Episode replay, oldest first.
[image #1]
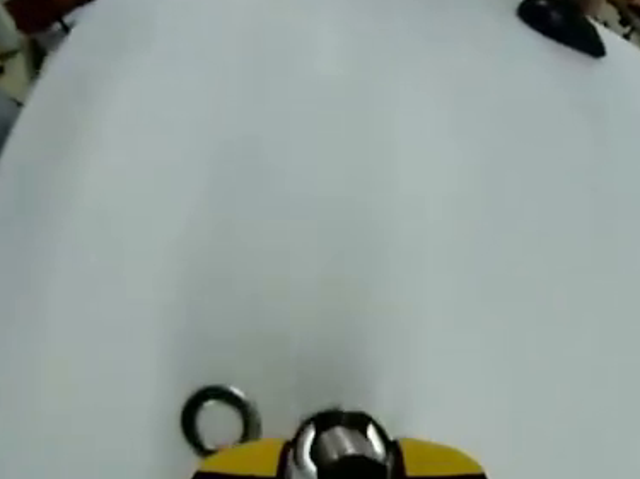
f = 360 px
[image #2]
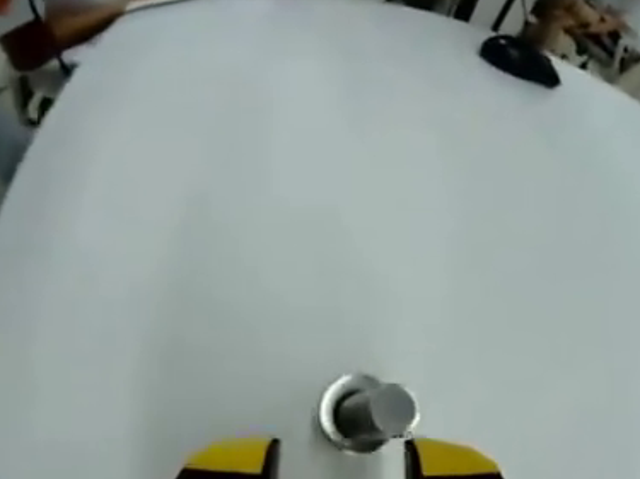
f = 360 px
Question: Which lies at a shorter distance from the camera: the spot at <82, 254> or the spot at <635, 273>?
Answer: the spot at <82, 254>

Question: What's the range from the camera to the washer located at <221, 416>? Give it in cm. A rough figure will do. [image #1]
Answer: 14 cm

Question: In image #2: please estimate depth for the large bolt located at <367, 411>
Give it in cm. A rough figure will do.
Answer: 10 cm

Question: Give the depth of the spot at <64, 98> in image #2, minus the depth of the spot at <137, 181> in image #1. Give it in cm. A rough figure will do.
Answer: 7 cm

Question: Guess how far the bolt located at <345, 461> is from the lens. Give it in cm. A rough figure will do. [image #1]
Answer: 8 cm

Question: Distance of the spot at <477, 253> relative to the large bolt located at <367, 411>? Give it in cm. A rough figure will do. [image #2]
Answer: 15 cm

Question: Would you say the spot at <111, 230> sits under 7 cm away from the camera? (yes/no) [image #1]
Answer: no

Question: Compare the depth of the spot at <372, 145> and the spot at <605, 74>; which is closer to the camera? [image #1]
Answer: the spot at <372, 145>

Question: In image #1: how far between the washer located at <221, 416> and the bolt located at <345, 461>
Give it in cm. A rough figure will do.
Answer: 8 cm

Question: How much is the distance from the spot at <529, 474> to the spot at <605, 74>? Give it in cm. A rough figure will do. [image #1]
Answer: 37 cm

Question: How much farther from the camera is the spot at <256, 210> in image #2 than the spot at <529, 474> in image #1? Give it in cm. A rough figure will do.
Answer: 8 cm

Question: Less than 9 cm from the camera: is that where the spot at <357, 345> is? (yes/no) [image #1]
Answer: no

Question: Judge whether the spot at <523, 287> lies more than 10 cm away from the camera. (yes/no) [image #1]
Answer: yes

